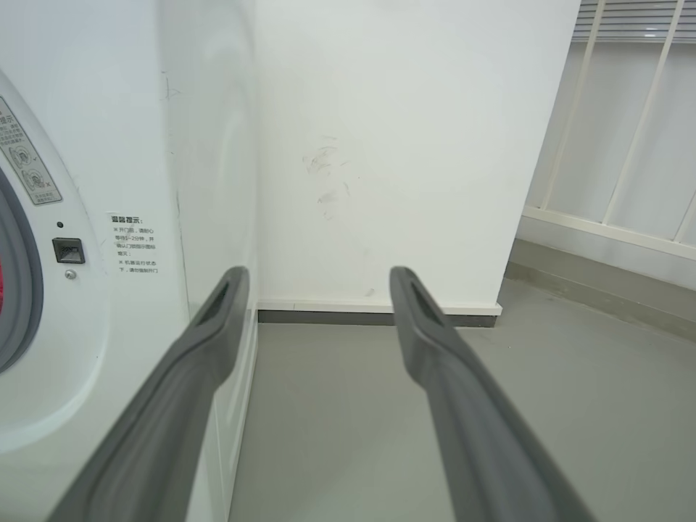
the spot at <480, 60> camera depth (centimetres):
79.6
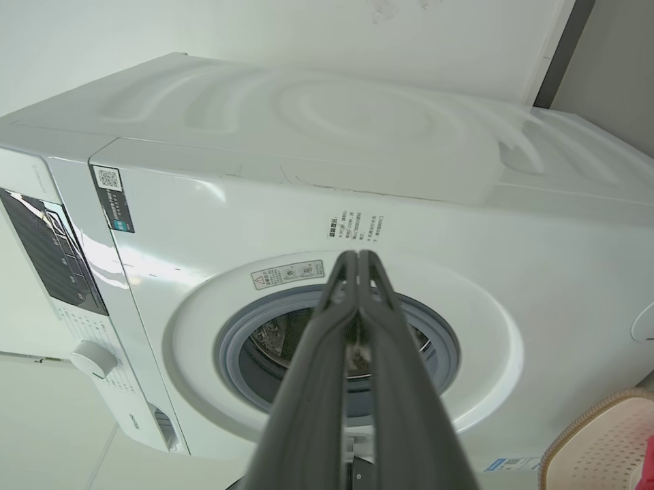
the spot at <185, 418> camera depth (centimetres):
56.5
